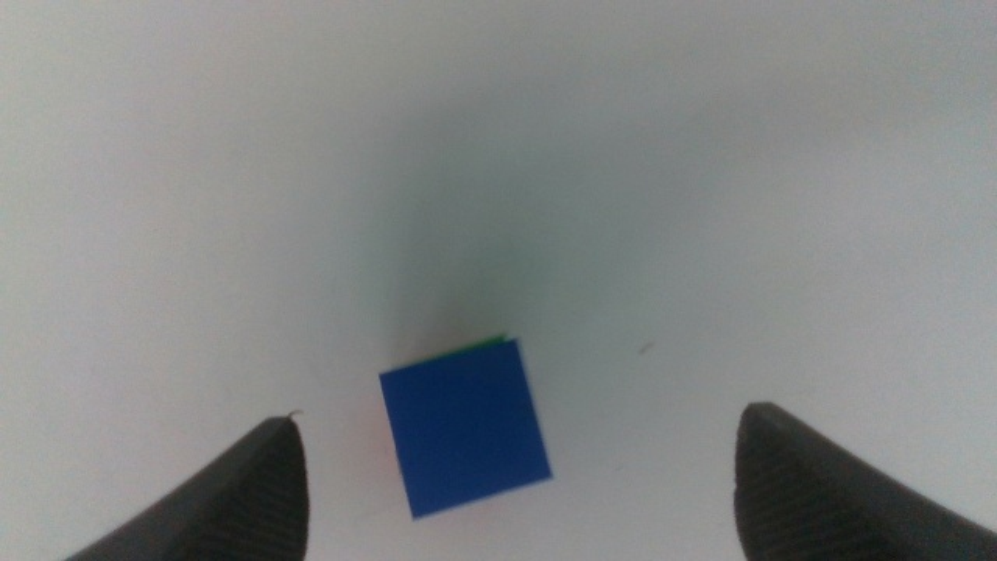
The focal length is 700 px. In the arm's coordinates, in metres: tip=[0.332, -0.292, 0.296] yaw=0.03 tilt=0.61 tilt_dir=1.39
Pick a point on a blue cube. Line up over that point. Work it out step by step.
Blue cube: at (465, 429)
Going straight down, the gripper lands at: (466, 444)
Gap right in the picture ≈ -0.001 m
Gap up in the picture ≈ 0.005 m
Picture right, in the arm's axes = (cos(yaw), sin(yaw)) = (cos(0.03), sin(0.03)) = (1.000, 0.030)
Picture up, in the arm's axes = (-sin(yaw), cos(yaw)) = (-0.030, 1.000)
Move = gap right · picture right + gap up · picture up = -0.001 · (1.000, 0.030) + 0.005 · (-0.030, 1.000) = (-0.001, 0.005) m
Goal = tip + move = (0.332, -0.292) + (-0.001, 0.005) = (0.331, -0.287) m
Length of the move = √((-0.001)² + 0.005²) = 0.005 m
Lined up already (within 0.02 m)? 0.005 < 0.02, so yes
